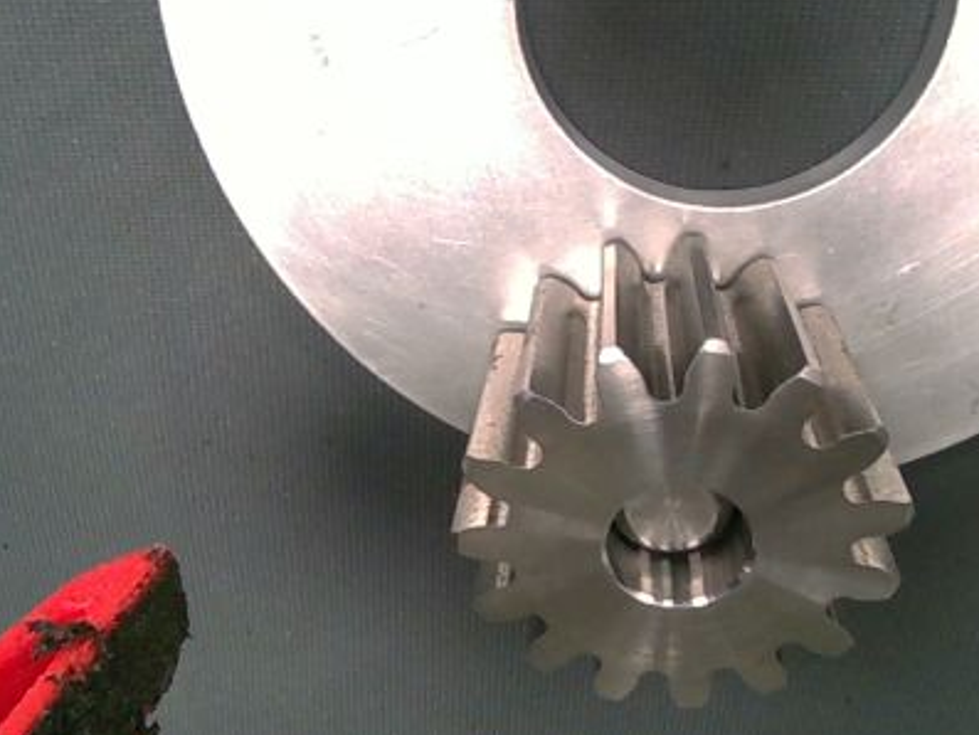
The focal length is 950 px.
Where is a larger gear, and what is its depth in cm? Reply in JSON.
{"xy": [689, 474], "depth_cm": 10.2}
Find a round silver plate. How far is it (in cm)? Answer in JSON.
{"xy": [376, 188], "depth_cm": 12.3}
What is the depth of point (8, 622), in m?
0.17
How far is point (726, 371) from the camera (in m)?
0.10
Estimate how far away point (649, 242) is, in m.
0.12
